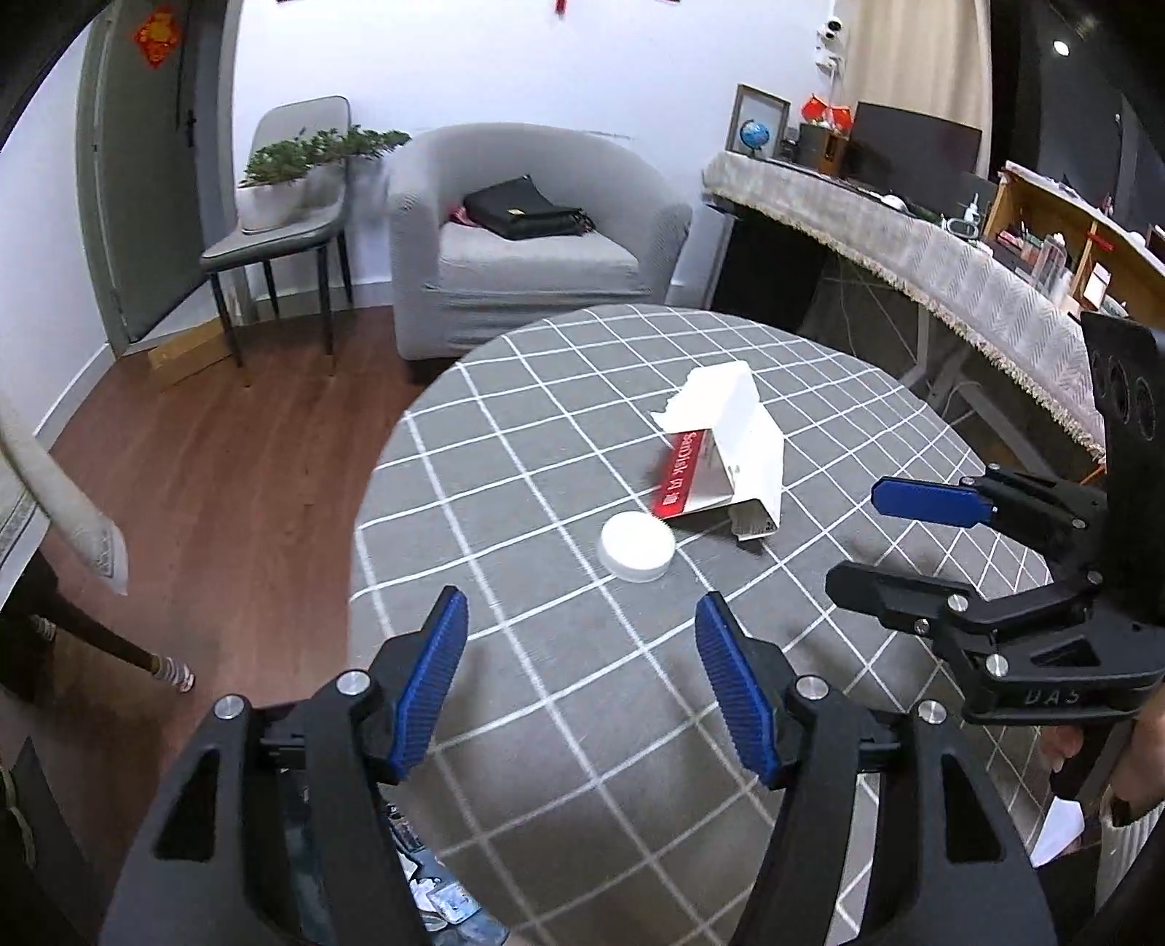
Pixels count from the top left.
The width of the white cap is 3.1 centimeters.
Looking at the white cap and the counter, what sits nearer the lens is the counter.
